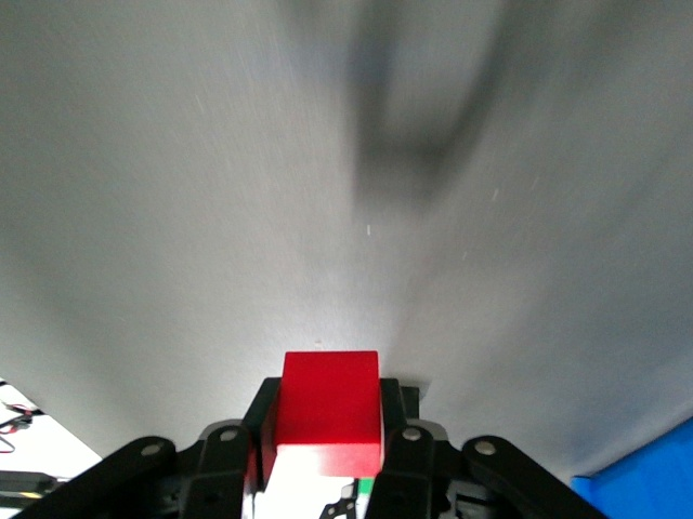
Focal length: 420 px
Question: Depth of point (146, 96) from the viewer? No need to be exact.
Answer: 16 cm

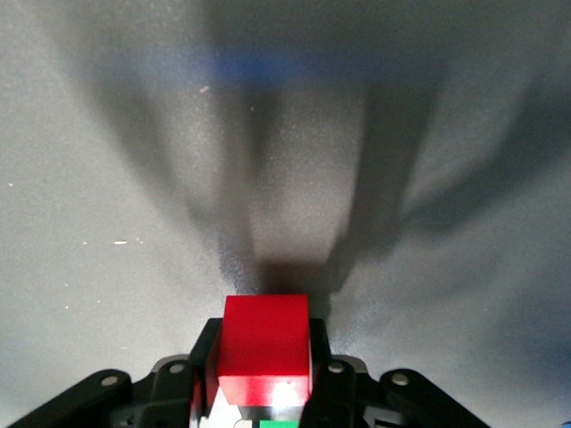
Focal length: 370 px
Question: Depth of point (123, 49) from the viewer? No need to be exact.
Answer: 9 cm

